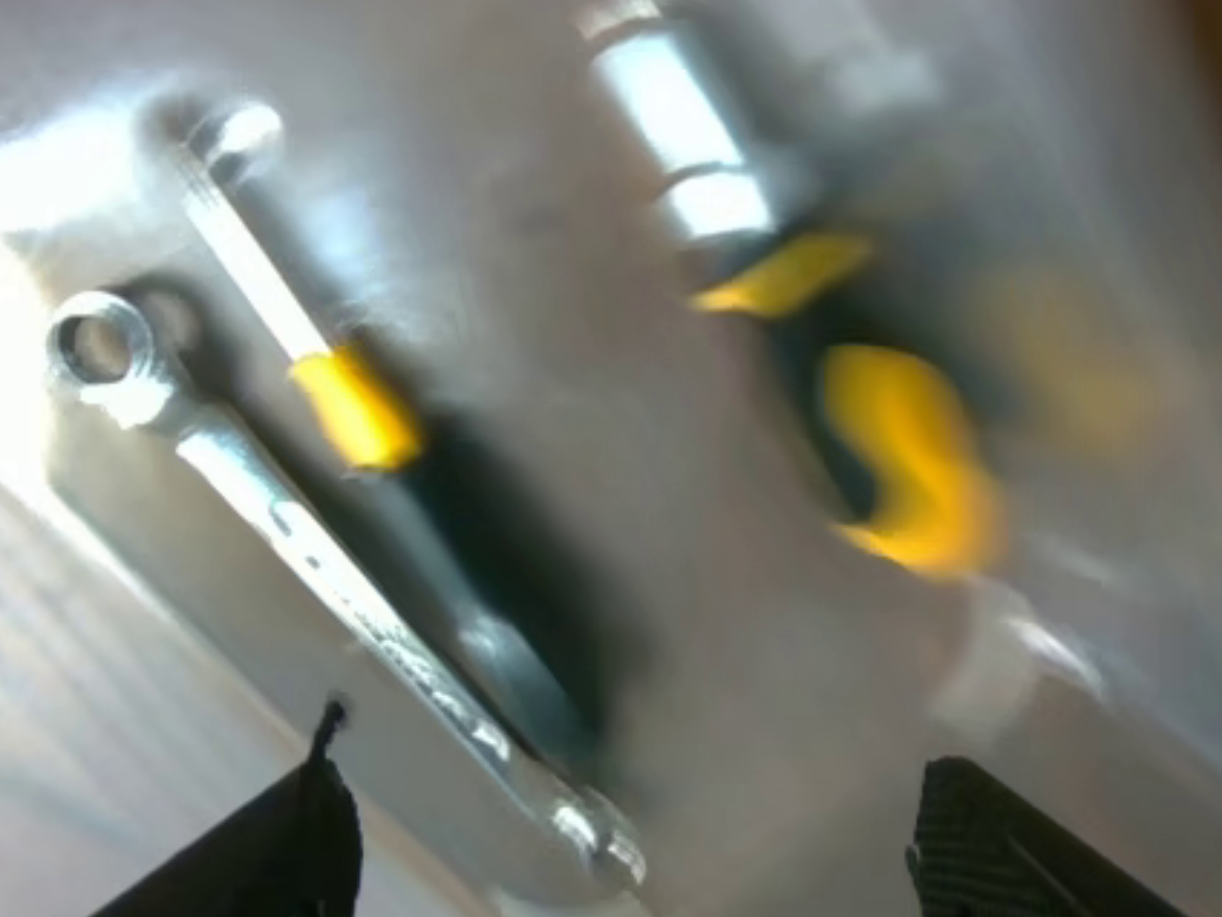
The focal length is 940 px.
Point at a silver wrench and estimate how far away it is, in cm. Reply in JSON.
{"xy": [142, 393], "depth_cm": 17.5}
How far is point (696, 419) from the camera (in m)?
0.192
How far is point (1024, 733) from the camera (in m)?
0.229
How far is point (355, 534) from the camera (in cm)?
19.6
